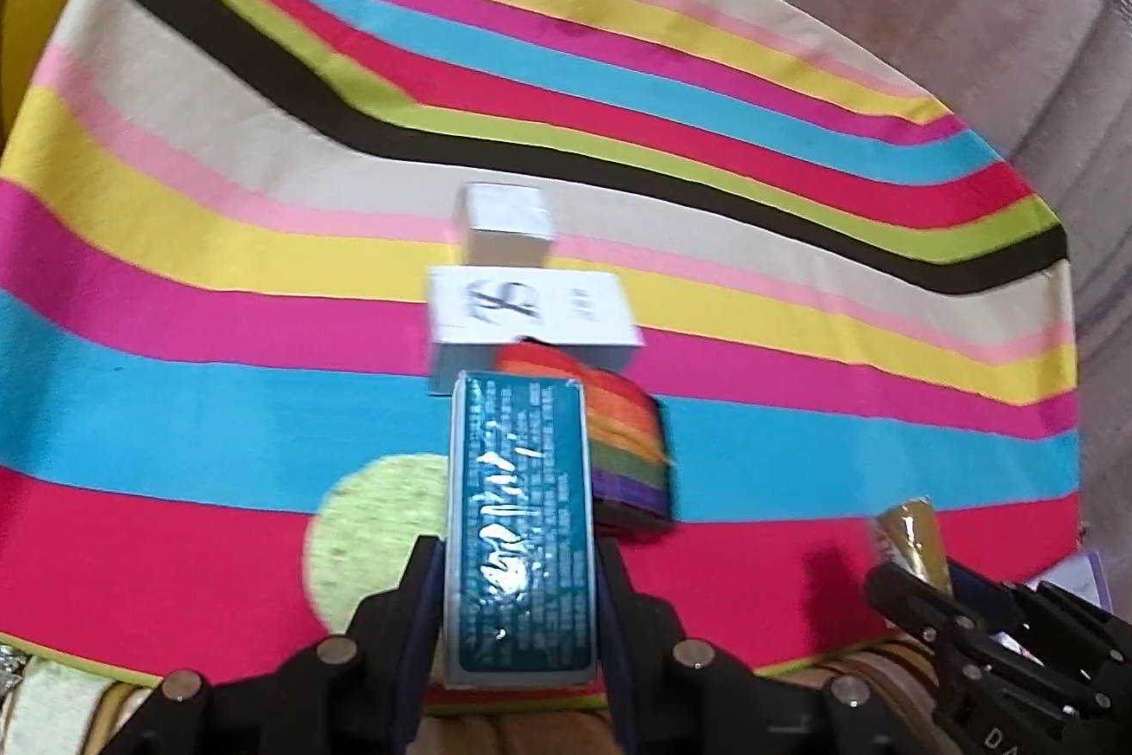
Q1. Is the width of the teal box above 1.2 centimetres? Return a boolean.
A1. True

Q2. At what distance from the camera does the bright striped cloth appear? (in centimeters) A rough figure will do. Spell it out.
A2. Twenty-five centimetres

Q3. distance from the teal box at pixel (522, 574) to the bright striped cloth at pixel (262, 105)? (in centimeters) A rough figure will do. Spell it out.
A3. Thirty centimetres

